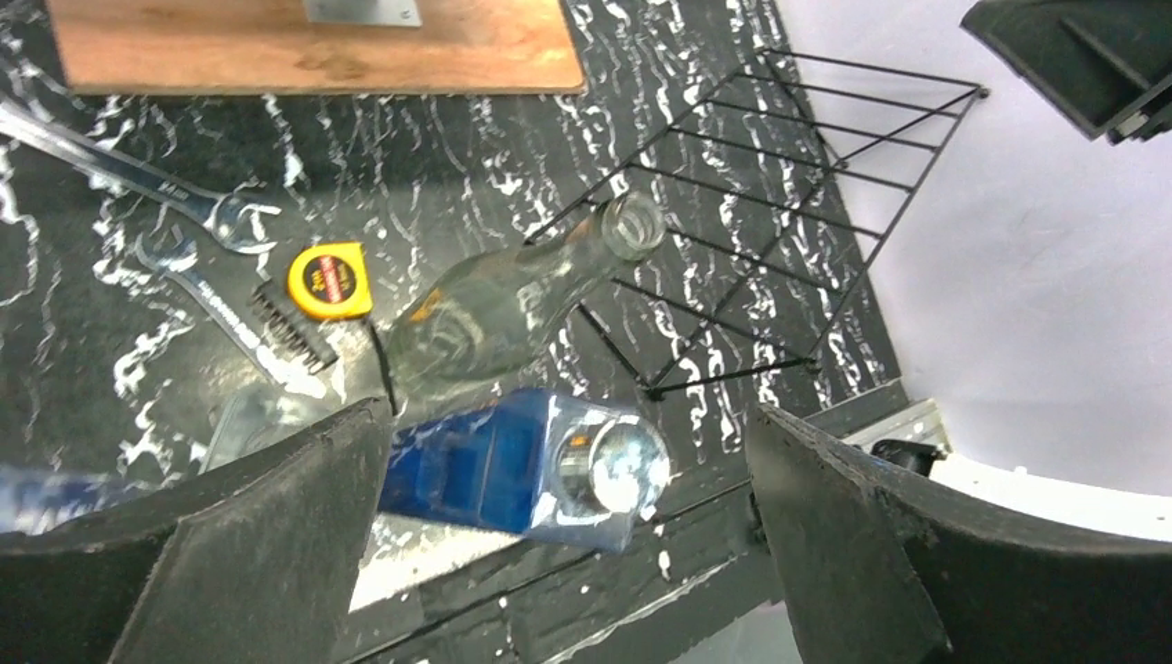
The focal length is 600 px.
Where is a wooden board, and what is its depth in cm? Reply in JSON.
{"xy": [156, 47], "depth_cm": 43.7}
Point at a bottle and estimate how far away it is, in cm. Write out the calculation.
Location: (474, 331)
Opposite edges: (507, 249), (548, 344)
Apparent size = √((548 - 507)² + (344 - 249)²) = 103 px
Physical size ≈ 5.9 cm
Distance from the camera = focal length · physical size / apparent size = 600 · 5.9 / 103 = 34.4 cm
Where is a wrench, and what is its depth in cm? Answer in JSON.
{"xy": [225, 213], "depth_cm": 44.5}
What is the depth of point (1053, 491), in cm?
48.8
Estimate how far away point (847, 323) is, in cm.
79.6
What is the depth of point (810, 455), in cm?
10.9
